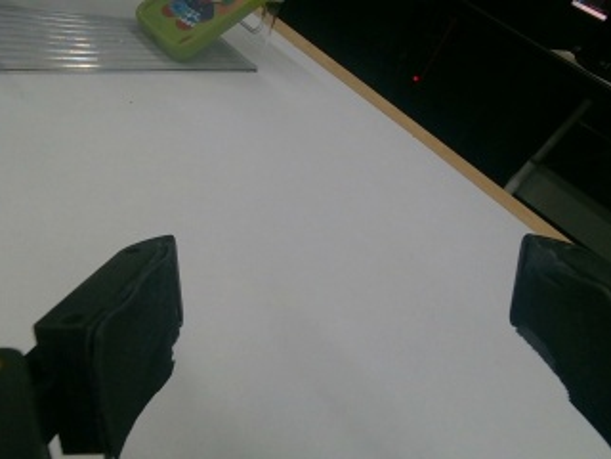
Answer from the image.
In this picture, how far from the camera is the surface at (321,312), in m? Just the number.
0.227
What's the depth of the surface at (247,134) in this frame, in m? Just the number.
0.329
How far do you reckon the surface at (321,312) is from the surface at (516,161), in m? Just the number.
1.628
Estimate how far the surface at (478,226) lies from the surface at (134,364) in the physical scene. [m] Just the number.
0.353
the depth at the surface at (478,226), in m? Just the number.
0.370
Measure the straight-line distance from the surface at (440,100) to the surface at (33,87). [m] Just the number.
1.783
Is the surface at (134,364) or is the surface at (440,100) the farther one from the camera?
surface at (440,100)
